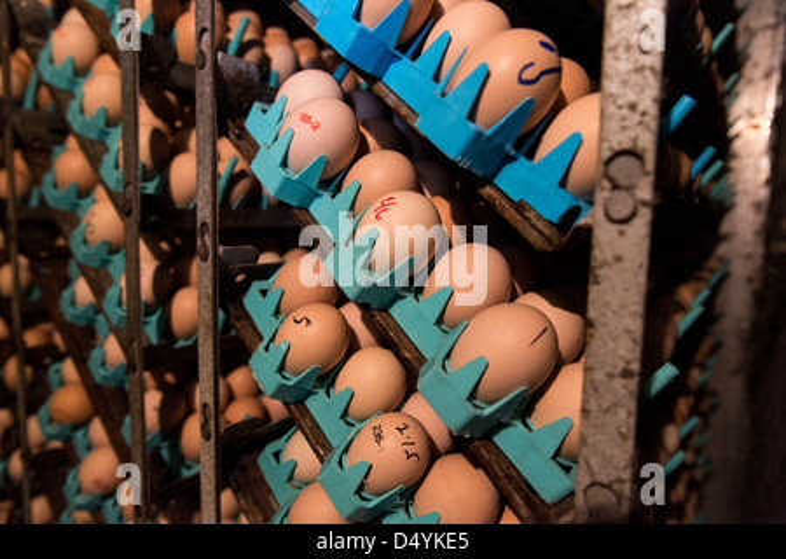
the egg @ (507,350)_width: 4.7 centimeters
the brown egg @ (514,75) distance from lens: 23.3 centimeters
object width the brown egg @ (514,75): 4.5 centimeters
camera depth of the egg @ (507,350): 24.1 centimeters
